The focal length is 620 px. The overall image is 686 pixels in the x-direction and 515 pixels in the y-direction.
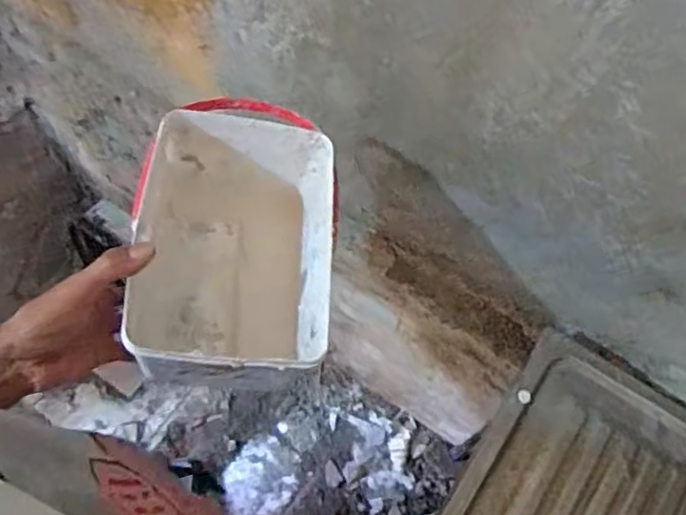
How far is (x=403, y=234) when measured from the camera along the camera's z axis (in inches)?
35.48

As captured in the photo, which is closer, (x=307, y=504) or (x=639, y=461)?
(x=639, y=461)

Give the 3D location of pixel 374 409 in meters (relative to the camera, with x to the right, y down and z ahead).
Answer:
(0.078, 0.372, 1.521)

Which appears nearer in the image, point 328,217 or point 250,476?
point 328,217

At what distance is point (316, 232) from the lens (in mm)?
592

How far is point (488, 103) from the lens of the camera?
1.896 ft

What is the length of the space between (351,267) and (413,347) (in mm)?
224

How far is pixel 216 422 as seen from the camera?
1550mm

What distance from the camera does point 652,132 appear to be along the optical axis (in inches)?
19.24

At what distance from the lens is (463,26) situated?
524 millimetres

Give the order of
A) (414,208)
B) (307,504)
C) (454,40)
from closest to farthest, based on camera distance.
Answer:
(454,40) → (414,208) → (307,504)

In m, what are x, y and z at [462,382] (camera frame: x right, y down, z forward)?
(0.211, 0.221, 1.095)

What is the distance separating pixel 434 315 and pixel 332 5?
487mm

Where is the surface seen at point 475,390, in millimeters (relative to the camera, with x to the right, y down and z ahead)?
(233, 233, 1090)

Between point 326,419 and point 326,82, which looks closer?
point 326,82

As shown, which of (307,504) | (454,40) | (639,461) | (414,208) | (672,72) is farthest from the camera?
(307,504)

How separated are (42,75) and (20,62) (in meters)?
0.060

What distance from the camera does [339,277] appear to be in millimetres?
1037

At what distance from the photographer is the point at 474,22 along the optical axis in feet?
1.688

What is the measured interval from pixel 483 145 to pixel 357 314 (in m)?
0.566

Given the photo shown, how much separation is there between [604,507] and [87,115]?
1.094 m

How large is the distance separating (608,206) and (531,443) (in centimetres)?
30.0

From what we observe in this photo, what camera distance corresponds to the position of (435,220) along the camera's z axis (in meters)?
0.825
